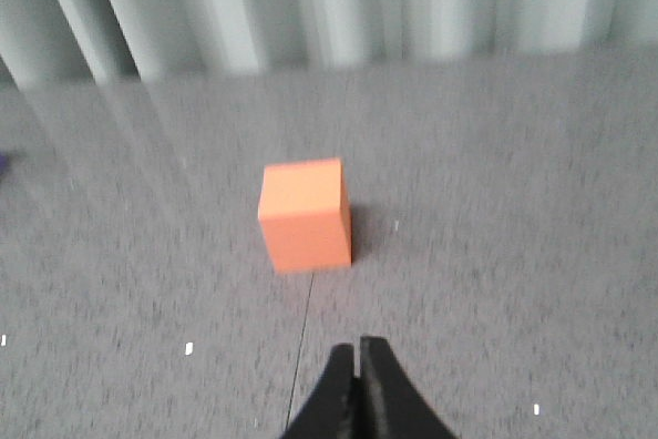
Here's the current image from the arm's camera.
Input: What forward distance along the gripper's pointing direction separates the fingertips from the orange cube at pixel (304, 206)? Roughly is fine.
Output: about 275 mm
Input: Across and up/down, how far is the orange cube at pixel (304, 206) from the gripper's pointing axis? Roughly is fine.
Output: left by 39 mm, then down by 50 mm
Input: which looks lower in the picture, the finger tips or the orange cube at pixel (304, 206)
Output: the finger tips
